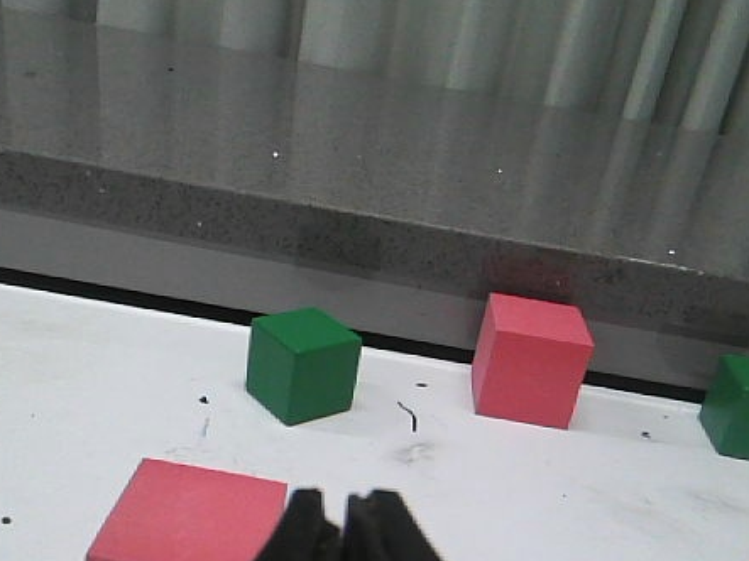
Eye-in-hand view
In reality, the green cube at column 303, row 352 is 6.3 cm wide.
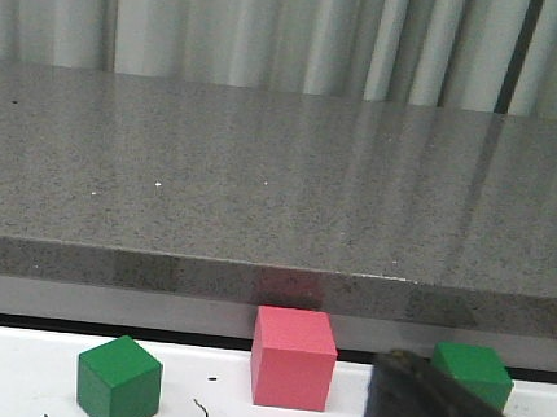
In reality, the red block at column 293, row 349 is 6.9 cm wide.
